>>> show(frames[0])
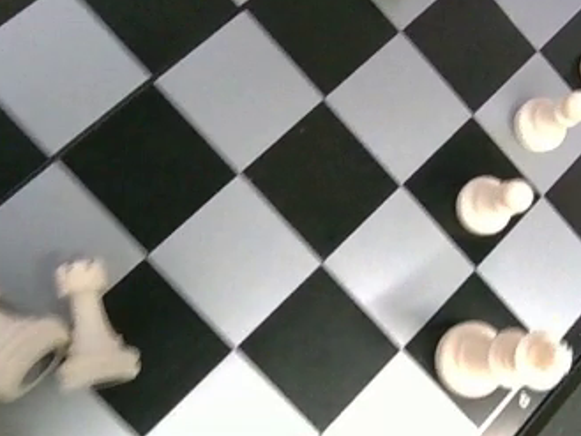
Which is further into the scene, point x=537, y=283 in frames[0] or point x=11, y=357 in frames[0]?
Point x=537, y=283 in frames[0].
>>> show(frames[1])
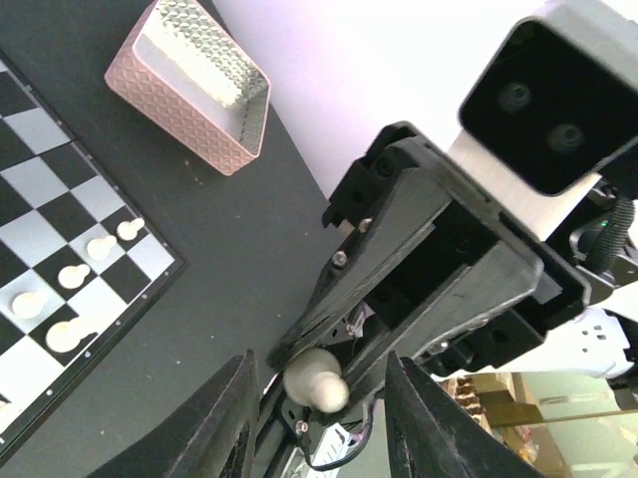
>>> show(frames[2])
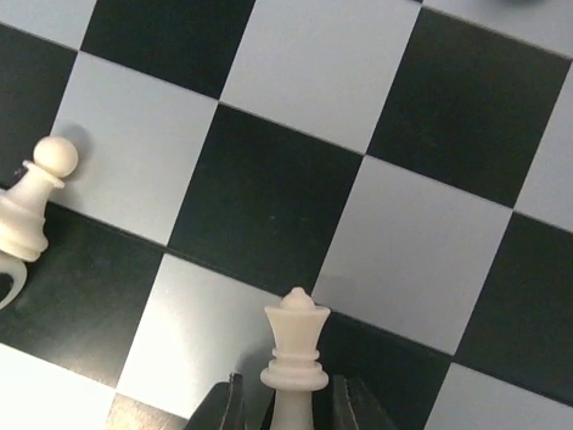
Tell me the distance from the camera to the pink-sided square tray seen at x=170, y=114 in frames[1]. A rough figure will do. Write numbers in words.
Sixteen inches.
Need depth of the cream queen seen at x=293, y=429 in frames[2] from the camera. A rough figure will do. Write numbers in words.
Three inches.
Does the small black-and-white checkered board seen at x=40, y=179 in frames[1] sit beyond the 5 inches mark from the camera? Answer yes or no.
Yes.
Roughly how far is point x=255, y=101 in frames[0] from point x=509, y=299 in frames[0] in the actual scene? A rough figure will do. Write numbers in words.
Four inches.
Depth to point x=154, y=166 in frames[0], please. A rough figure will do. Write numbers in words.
Seven inches.
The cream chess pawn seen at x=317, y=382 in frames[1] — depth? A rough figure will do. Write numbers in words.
Four inches.
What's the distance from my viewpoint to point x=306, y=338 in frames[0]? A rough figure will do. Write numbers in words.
Seven inches.
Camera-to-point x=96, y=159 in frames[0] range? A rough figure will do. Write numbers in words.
Seven inches.
